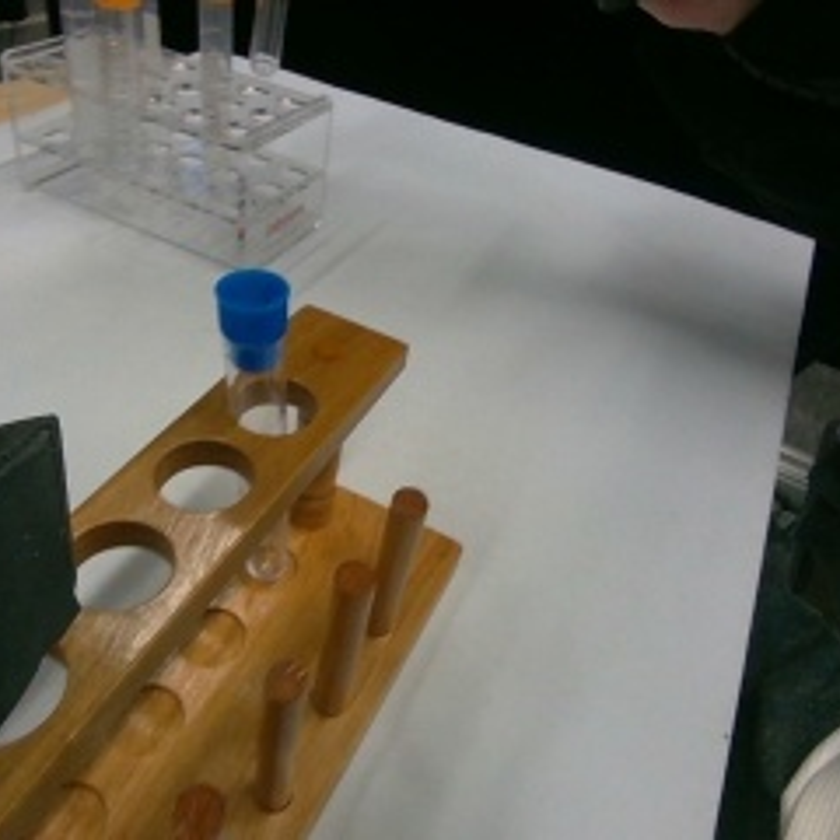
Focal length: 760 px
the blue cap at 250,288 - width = 1.3 cm
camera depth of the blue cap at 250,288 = 16.8 cm
